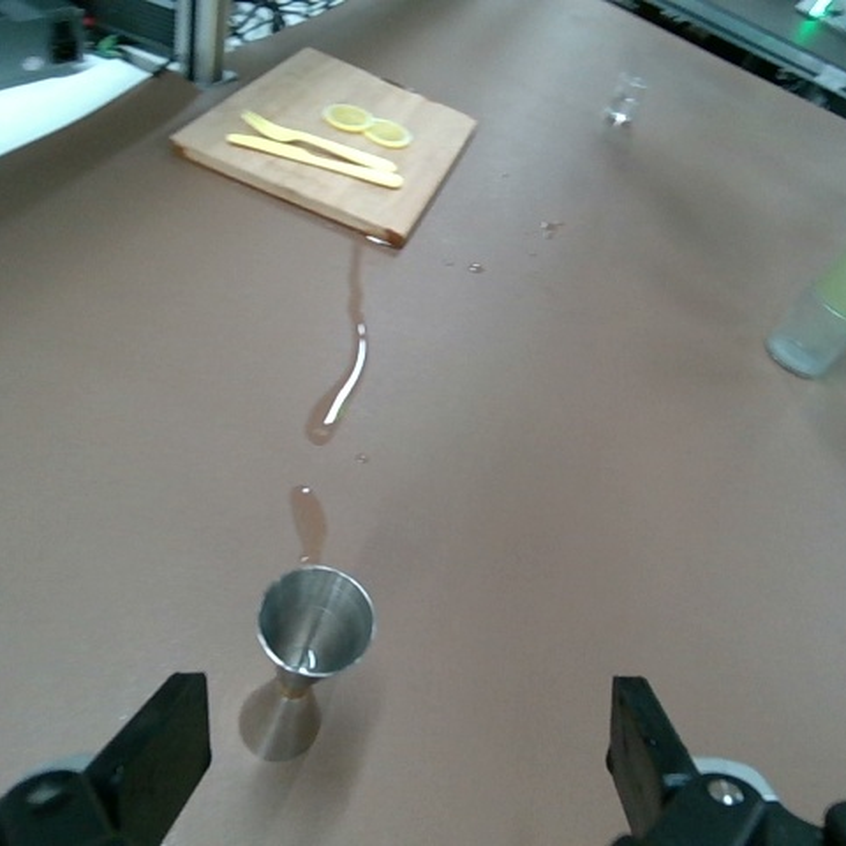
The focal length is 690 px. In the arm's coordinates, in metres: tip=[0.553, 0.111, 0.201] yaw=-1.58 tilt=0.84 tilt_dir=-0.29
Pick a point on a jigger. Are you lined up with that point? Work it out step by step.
Jigger: at (309, 647)
Spot straight below the gripper: below the image
Gap right in the image: about -0.015 m
Gap up in the image: about 0.067 m
Image right, in the arm's axes = (cos(yaw), sin(yaw)) = (cos(-1.58), sin(-1.58)) = (-0.009, -1.000)
Image up, in the arm's axes = (-sin(yaw), cos(yaw)) = (1.000, -0.009)
Move = gap right * image right + gap up * image up = -0.015 * (-0.009, -1.000) + 0.067 * (1.000, -0.009) = (0.067, 0.014) m
New position = tip + move = (0.553, 0.111) + (0.067, 0.014) = (0.620, 0.125) m
Length of the move = sqrt(0.067^2 + 0.014^2) = 0.068 m
Lined up (within 0.02 m)? 0.068 >= 0.02, so no
